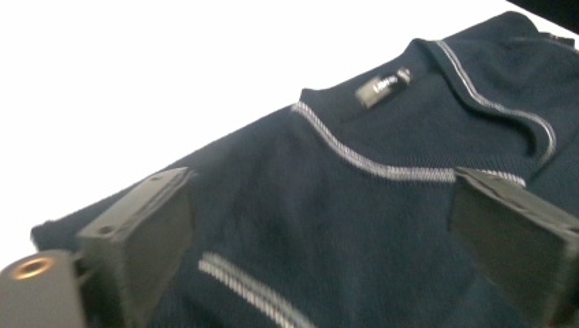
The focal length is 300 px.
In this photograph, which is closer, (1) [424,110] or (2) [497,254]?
(2) [497,254]

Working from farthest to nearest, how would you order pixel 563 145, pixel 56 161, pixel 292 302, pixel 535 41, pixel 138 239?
pixel 535 41 > pixel 563 145 > pixel 56 161 > pixel 292 302 > pixel 138 239

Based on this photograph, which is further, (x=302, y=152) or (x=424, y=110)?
(x=424, y=110)

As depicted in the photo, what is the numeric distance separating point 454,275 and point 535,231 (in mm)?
119

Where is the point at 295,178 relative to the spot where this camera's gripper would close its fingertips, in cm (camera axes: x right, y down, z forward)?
(-0.6, 0.2, 8.2)

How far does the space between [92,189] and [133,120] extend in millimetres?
57

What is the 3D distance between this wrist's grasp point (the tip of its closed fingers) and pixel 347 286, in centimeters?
7.6

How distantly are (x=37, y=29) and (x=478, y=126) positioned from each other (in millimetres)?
383

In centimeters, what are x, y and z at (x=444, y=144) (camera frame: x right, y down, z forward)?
(12.1, -1.6, 23.2)

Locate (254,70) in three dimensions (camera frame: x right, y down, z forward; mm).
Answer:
(-31, -82, 259)

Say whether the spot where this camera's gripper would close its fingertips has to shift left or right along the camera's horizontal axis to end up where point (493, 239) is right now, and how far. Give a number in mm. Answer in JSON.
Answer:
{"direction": "right", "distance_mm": 44}

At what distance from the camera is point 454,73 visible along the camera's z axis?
0.922ft

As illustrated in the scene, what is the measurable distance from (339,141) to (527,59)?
24.8cm

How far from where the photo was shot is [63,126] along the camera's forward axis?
197 mm

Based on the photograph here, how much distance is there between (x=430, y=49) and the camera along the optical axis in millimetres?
296

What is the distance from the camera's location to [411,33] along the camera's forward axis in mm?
337

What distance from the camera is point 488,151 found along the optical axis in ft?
0.768

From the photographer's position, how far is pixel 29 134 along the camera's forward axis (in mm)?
190

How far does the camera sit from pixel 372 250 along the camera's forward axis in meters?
0.172

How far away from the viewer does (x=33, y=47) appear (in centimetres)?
23.7

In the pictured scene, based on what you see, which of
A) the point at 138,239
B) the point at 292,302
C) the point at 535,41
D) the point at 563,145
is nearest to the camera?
the point at 138,239

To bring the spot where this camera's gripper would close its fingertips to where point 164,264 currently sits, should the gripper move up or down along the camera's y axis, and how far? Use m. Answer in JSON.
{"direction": "down", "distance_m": 0.019}

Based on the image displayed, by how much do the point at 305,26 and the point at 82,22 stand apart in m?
0.209

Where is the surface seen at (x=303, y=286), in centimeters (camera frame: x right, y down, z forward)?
(0.7, 6.5, 15.6)

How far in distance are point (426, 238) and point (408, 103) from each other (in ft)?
0.421

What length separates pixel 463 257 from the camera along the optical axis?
0.175m

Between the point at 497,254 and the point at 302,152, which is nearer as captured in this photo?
the point at 497,254
